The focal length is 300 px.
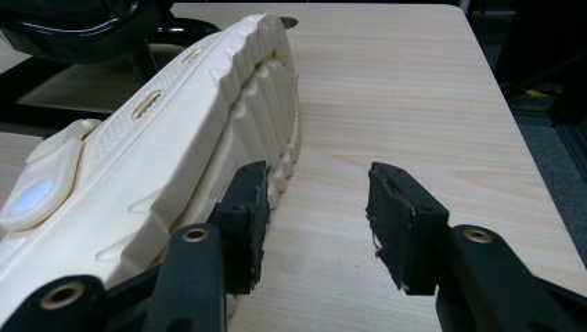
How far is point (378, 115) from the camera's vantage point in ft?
0.88

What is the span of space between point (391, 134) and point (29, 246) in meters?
0.23

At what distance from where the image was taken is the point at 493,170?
0.22m

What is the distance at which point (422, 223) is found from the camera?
72 millimetres

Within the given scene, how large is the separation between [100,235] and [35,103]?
32.3 cm

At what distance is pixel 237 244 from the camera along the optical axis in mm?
74

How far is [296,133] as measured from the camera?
0.756 ft

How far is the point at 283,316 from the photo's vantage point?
158 mm

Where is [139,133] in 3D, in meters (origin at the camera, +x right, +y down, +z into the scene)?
(-0.061, -0.013, 0.120)

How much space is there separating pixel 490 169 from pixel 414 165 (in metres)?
0.05

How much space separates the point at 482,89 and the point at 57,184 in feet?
1.09

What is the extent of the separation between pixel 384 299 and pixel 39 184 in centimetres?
16.5

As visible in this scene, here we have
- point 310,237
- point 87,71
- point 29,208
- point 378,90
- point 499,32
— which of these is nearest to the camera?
point 29,208

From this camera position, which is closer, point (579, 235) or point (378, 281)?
point (378, 281)

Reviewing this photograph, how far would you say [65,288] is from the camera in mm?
56

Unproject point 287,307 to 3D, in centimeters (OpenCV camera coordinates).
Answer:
(-0.3, 7.6, 16.1)

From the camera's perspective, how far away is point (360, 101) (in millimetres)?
284

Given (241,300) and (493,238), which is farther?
(241,300)

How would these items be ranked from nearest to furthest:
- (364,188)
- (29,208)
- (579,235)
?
(29,208), (364,188), (579,235)

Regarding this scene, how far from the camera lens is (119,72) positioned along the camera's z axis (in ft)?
1.15

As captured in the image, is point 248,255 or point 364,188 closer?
point 248,255

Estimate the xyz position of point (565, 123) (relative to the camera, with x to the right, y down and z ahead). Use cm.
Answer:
(98.8, -15.6, 107.8)

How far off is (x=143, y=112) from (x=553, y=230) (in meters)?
0.24
